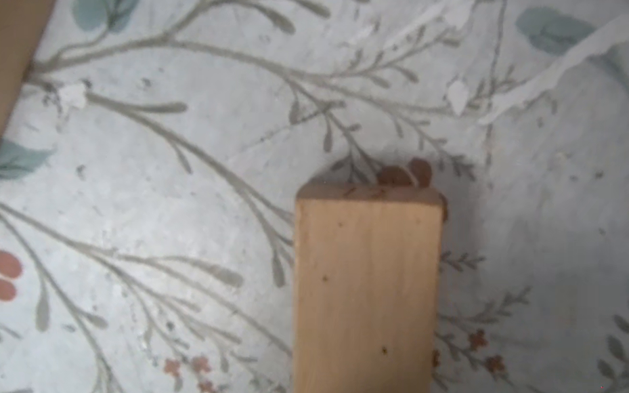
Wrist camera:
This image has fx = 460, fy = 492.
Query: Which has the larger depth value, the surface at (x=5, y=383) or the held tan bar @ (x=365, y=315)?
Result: the surface at (x=5, y=383)
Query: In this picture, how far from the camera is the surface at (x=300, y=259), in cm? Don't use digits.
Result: eight centimetres
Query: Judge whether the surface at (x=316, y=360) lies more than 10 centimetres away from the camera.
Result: no
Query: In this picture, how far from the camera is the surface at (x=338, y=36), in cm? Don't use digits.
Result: eight centimetres
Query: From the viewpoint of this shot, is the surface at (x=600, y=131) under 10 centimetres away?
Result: yes
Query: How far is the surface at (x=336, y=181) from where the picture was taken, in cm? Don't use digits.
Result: nine centimetres
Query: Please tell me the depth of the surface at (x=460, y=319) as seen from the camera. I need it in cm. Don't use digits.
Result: nine centimetres
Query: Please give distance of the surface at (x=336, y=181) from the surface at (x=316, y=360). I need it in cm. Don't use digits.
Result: three centimetres
